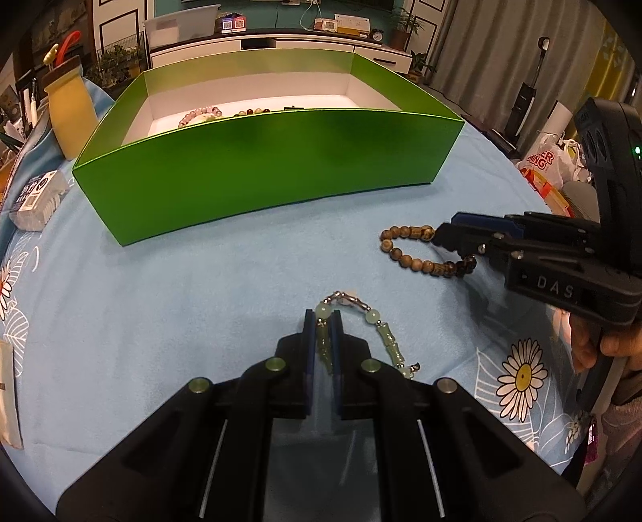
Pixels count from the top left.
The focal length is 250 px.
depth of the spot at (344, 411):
0.07 m
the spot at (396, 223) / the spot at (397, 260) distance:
0.03 m
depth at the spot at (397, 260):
0.16 m
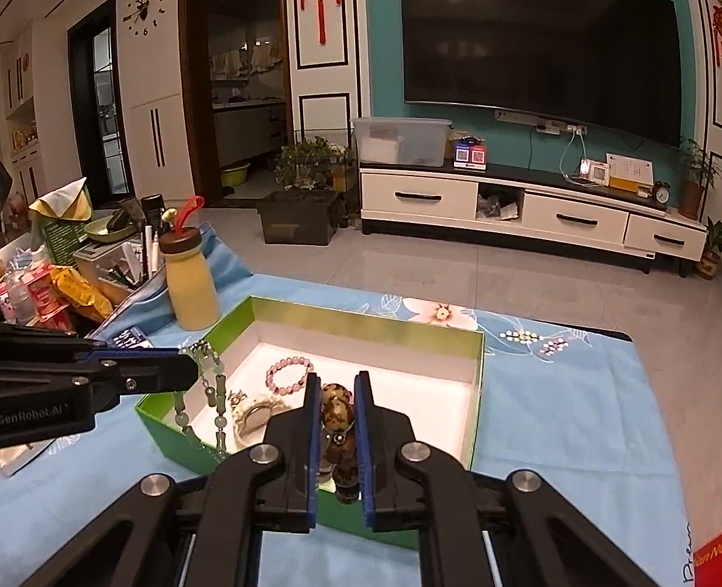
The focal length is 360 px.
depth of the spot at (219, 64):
3.29 m
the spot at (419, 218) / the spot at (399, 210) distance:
0.11 m
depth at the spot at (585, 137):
1.57 m
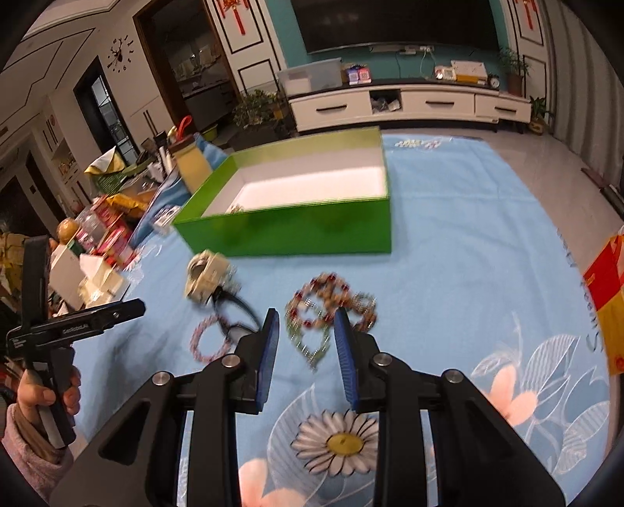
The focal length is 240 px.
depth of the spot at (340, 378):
0.17 m
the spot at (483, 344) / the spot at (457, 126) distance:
1.97 m
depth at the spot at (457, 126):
1.43 m
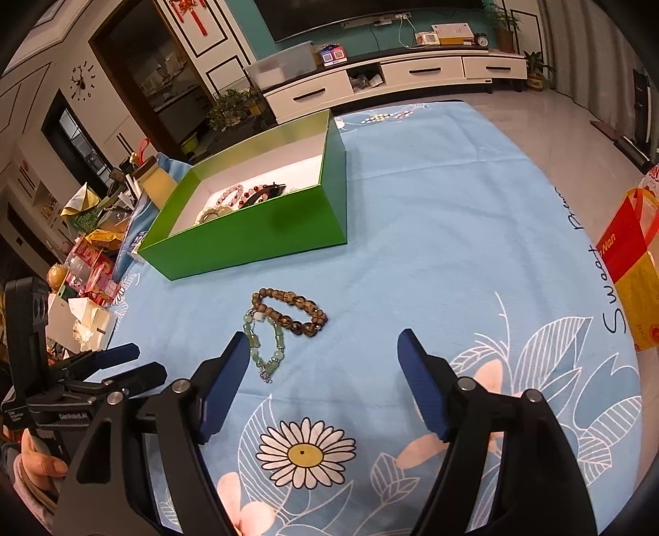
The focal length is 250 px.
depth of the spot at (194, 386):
0.08 m
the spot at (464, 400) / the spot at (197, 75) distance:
2.47 m
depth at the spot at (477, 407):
0.06 m
